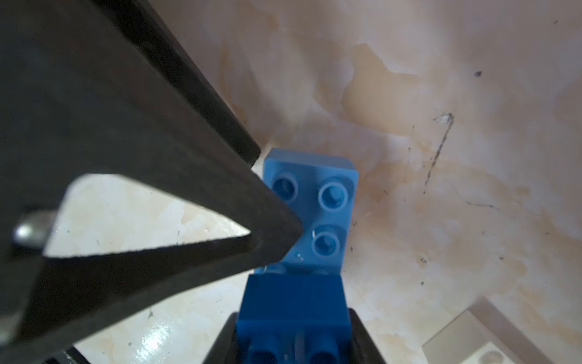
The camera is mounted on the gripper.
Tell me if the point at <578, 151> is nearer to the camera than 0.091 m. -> nope
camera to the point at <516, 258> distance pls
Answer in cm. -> Roughly 13.2 cm.
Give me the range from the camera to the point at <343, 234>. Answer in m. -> Close to 0.091 m.
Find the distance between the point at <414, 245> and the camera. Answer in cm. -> The depth is 13.4 cm.
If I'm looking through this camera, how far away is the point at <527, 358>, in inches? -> Depth: 5.7 in.
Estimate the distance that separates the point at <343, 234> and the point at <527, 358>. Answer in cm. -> My estimate is 14.1 cm.
